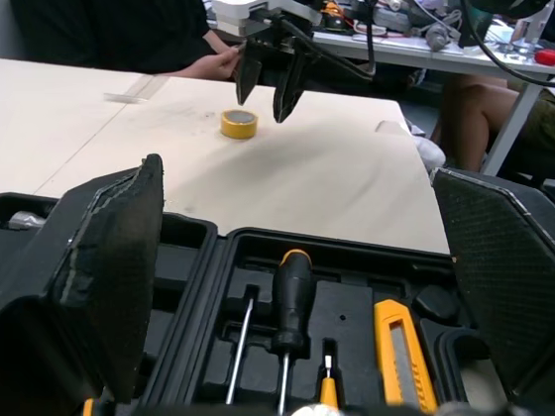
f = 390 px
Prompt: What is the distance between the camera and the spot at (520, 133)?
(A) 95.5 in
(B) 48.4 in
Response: B

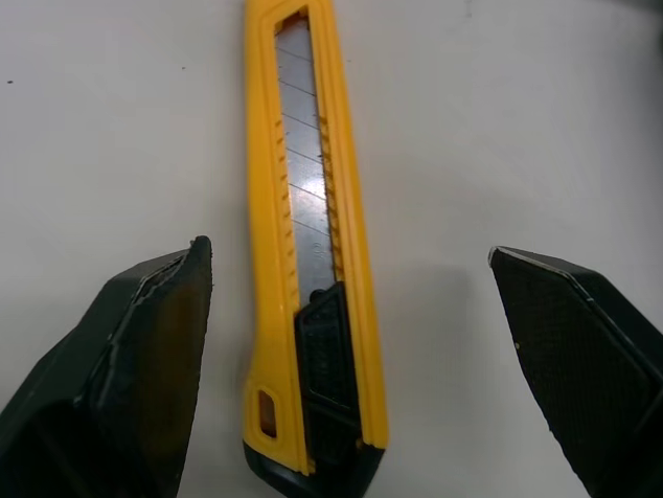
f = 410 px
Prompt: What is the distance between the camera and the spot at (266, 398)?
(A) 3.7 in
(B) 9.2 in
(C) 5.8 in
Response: A

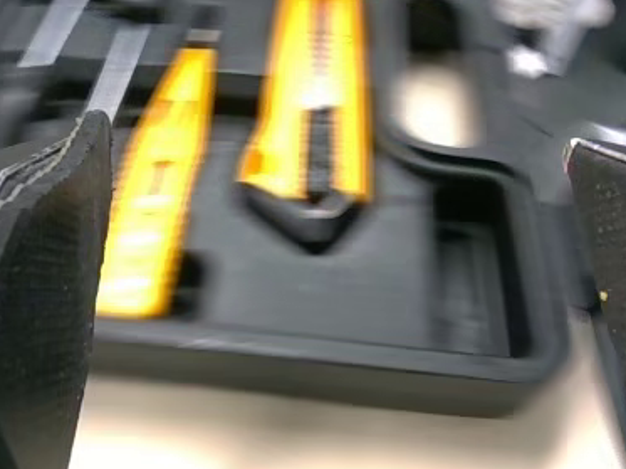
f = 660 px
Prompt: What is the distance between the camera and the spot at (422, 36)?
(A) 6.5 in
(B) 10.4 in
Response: B

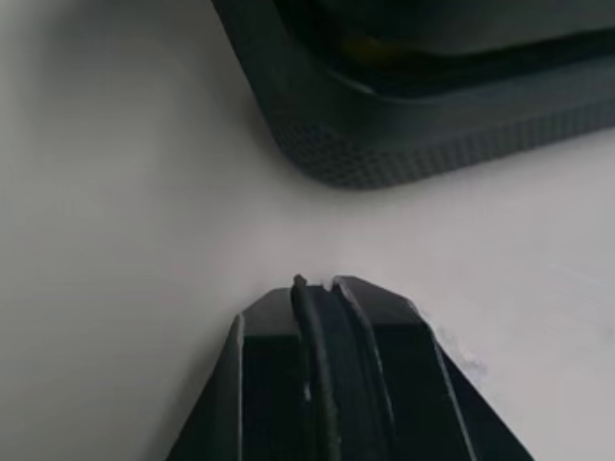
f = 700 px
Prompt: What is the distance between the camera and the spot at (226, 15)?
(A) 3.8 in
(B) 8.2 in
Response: A

